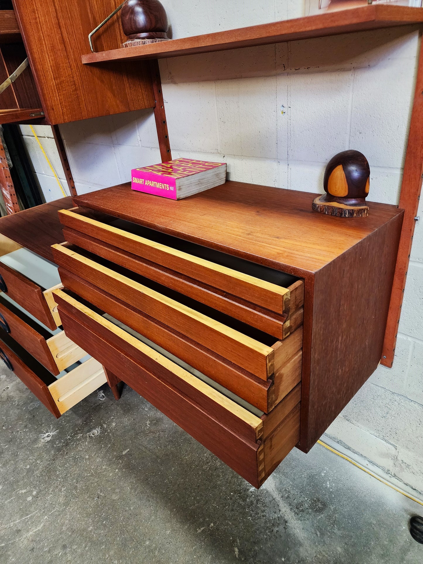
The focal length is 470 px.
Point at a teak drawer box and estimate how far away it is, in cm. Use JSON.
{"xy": [181, 314], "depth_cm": 100.6}
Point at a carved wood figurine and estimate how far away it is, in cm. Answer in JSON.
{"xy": [345, 186], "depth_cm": 104.6}
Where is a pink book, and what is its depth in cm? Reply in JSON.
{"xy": [178, 177], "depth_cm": 128.1}
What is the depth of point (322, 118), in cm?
120.2
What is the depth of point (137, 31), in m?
1.337
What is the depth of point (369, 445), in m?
1.566
